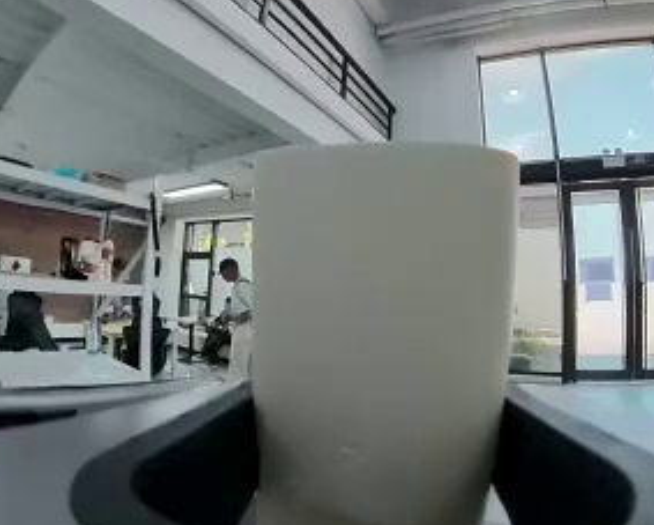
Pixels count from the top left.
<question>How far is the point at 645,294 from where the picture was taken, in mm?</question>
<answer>I'd estimate 3121 millimetres.</answer>
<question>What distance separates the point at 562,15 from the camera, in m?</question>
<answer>About 3.277 metres.</answer>
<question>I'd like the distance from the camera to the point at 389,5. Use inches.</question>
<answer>Looks like 165.6 inches.</answer>
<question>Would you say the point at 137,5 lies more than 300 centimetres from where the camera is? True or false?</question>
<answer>false</answer>
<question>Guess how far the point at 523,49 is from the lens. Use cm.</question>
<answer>Estimated at 386.1 centimetres.</answer>
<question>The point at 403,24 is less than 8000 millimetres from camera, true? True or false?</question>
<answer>true</answer>
